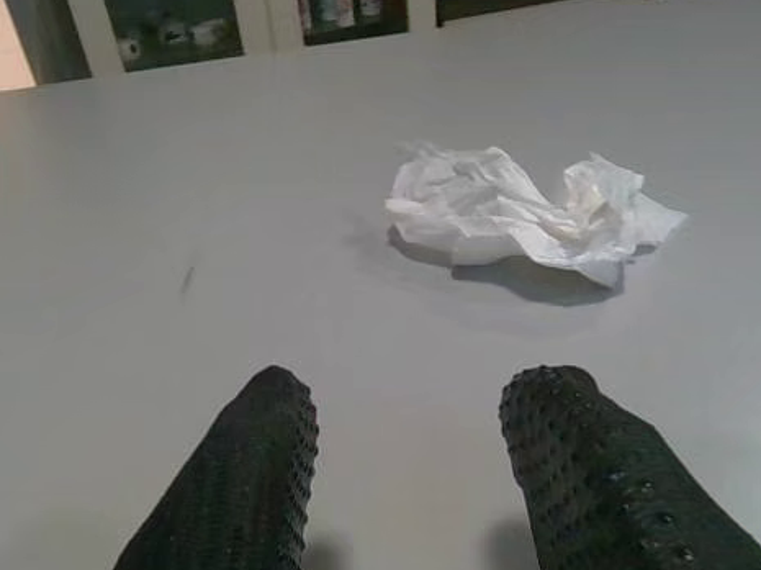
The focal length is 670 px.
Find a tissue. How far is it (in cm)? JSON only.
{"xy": [524, 217], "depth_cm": 20.4}
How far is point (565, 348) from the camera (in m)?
0.182
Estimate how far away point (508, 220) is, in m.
0.203
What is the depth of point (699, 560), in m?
0.060
